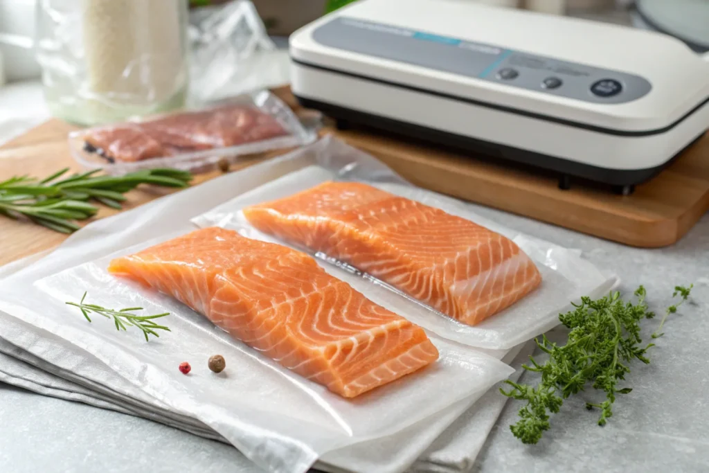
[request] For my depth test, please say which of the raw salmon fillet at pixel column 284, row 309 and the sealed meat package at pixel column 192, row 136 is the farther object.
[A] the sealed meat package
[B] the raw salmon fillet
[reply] A
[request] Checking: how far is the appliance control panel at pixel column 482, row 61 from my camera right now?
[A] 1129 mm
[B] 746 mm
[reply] B
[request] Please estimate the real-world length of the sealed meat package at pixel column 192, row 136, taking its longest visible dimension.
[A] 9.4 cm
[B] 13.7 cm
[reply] B
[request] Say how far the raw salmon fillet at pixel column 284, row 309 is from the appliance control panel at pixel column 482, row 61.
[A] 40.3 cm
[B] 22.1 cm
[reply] B
